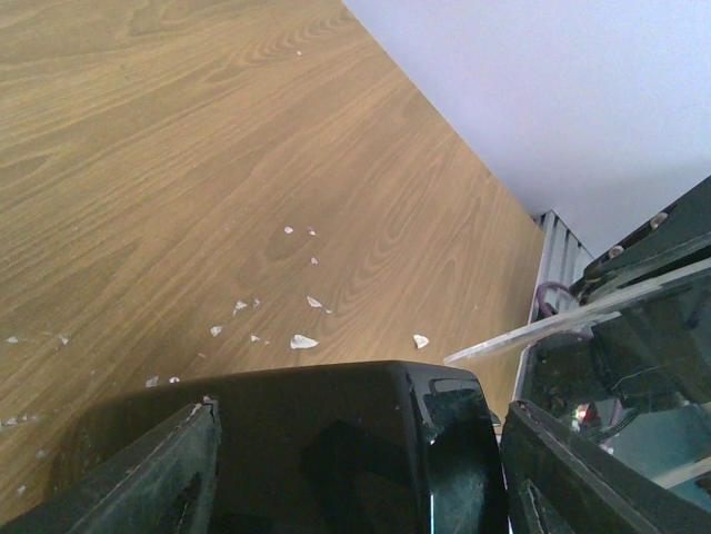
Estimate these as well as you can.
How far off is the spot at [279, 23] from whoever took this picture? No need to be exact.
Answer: approximately 45 cm
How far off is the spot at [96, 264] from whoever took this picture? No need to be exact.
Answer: approximately 25 cm
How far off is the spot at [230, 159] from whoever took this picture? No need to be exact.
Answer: approximately 34 cm
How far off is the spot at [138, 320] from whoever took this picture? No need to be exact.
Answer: approximately 25 cm
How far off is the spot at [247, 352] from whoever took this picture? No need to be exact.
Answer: approximately 28 cm
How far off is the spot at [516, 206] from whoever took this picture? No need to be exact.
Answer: approximately 62 cm
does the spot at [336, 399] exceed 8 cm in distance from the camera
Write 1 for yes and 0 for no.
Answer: 1
